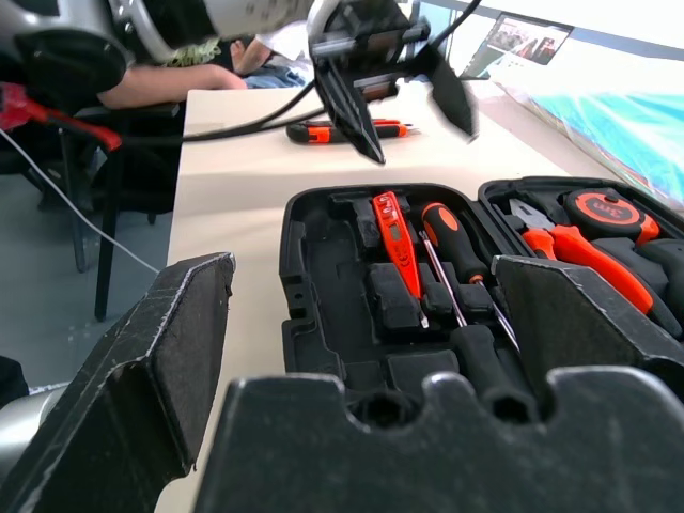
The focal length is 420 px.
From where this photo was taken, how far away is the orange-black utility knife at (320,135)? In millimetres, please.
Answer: It's 451mm away.
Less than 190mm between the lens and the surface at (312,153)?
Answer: No
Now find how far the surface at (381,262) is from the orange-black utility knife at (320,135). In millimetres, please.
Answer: The distance is about 222mm.
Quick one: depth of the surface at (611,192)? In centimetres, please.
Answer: Approximately 33.0cm.
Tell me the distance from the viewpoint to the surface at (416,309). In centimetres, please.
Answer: I'd say 23.0cm.
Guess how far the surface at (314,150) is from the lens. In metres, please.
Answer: Maybe 0.446m.
